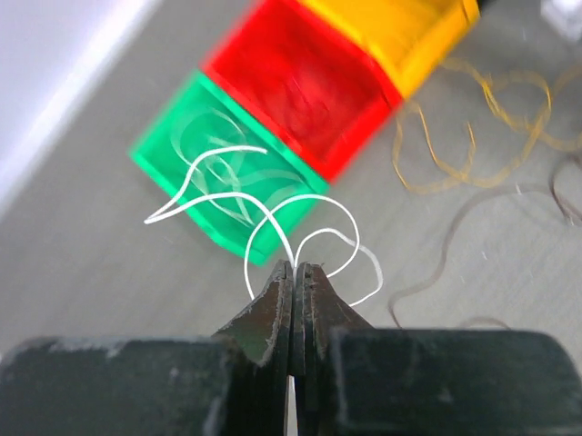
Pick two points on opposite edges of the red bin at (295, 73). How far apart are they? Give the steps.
Real size ≈ 18.1 cm
Edge pixels: (240, 25), (369, 136)
Size in pixels = √((369 - 240)² + (136 - 25)²) = 170 px
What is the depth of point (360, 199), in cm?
45.8
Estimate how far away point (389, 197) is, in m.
0.452
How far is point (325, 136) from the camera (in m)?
0.468
